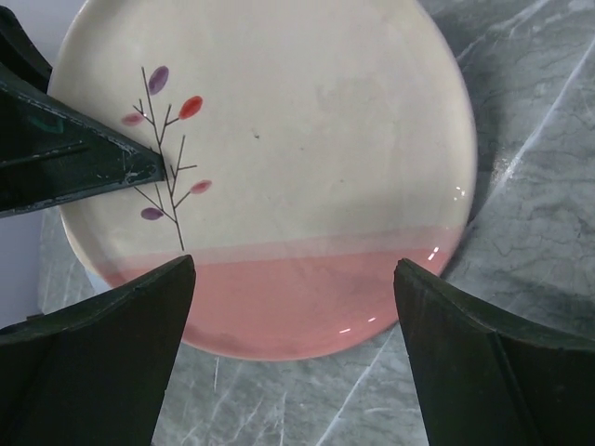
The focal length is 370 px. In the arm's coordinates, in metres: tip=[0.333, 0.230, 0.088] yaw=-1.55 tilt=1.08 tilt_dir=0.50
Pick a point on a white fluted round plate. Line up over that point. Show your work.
White fluted round plate: at (309, 123)
Going straight down, the gripper lands at: (358, 258)
Offset right in the picture ≈ -0.009 m
Offset up in the picture ≈ 0.065 m
Picture right, in the arm's axes = (cos(yaw), sin(yaw)) = (cos(-1.55), sin(-1.55)) = (0.021, -1.000)
Picture up, in the arm's axes = (-sin(yaw), cos(yaw)) = (1.000, 0.021)
Move = offset right × picture right + offset up × picture up = -0.009 × (0.021, -1.000) + 0.065 × (1.000, 0.021) = (0.065, 0.010) m
Goal = tip + move = (0.333, 0.230) + (0.065, 0.010) = (0.398, 0.240) m
Distance to move = √(0.065² + 0.010²) = 0.066 m
Already lined up (within 0.02 m)? 0.066 ≥ 0.02, so no
